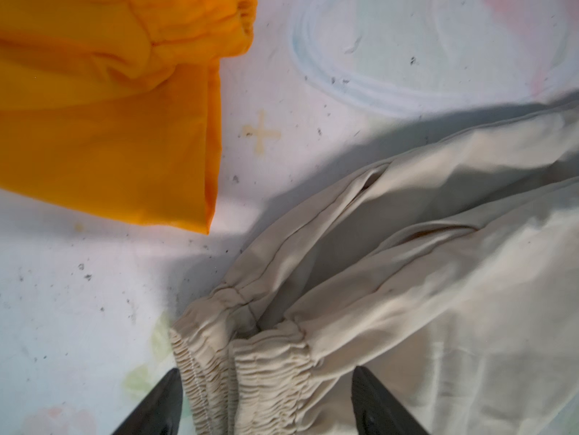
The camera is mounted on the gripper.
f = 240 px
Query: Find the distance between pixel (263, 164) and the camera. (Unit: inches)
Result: 6.1 in
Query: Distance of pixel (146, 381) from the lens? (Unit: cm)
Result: 14.6 cm
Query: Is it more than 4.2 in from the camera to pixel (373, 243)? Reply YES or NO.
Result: YES
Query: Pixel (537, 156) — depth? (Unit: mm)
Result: 215 mm
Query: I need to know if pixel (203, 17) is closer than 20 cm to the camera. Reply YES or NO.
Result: YES
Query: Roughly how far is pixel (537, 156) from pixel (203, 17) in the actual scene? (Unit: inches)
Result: 10.1 in
